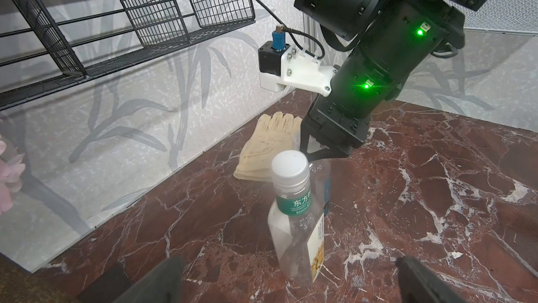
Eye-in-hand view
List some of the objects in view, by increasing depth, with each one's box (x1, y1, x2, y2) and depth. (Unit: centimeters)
- clear plastic bottle: [268, 150, 324, 287], 24.6 cm
- beige glove: [234, 112, 302, 181], 60.1 cm

